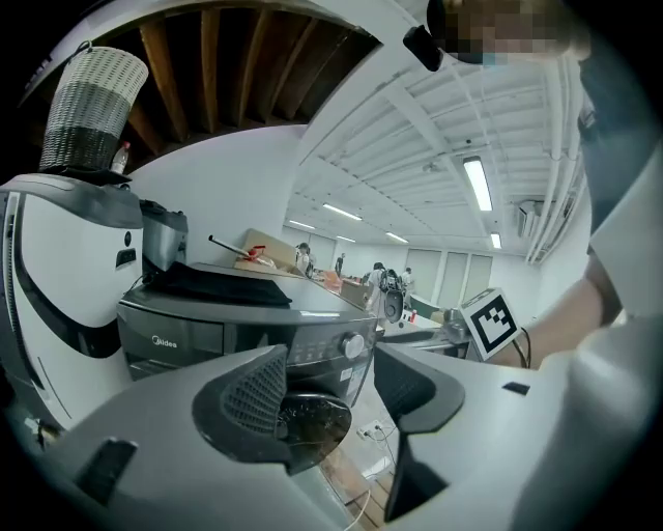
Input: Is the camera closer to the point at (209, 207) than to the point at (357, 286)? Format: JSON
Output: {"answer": true}
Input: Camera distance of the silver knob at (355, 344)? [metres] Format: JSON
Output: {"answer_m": 0.36}
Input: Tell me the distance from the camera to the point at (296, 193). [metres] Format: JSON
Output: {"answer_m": 3.91}
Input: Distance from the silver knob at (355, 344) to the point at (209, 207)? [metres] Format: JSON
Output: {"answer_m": 1.65}
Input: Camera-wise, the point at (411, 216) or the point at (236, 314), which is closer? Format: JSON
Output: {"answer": "point at (236, 314)"}
